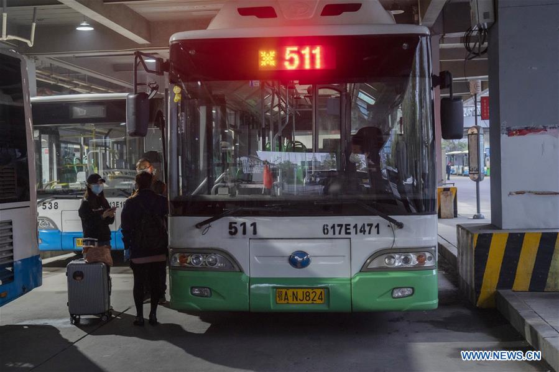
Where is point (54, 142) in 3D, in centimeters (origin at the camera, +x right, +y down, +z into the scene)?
(-392, -76, 1061)

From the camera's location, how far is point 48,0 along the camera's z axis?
13.2 m

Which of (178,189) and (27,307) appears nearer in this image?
(178,189)

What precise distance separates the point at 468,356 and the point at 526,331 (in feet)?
2.15

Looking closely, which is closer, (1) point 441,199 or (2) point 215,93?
(2) point 215,93

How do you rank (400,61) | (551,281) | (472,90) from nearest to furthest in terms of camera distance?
(400,61)
(551,281)
(472,90)

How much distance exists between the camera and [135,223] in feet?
21.4

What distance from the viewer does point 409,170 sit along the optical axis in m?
5.62

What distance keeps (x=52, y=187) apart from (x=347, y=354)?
7053 millimetres

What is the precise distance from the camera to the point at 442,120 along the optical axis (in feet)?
19.3

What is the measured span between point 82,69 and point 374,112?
16641mm

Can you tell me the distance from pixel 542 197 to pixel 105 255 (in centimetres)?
508

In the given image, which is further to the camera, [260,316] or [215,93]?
[260,316]

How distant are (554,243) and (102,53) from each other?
526 inches

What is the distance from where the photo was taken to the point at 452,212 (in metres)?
17.5

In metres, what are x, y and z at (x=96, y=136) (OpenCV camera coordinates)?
(-3.19, -0.87, 10.60)

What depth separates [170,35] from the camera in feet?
51.9

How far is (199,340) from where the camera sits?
6.06 metres

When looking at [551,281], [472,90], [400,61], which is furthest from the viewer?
[472,90]

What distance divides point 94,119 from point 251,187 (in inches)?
230

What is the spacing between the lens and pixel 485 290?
22.9ft

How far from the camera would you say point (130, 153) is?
35.0 feet

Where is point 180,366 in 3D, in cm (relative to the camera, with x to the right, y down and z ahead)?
(-85, 155, 523)
